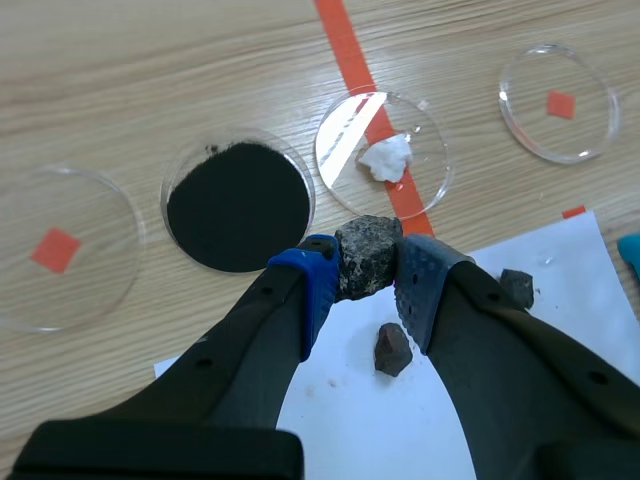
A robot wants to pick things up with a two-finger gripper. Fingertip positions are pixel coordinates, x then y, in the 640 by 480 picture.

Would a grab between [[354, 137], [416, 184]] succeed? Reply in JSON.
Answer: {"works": true}

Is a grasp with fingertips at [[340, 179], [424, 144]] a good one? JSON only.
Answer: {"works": true}

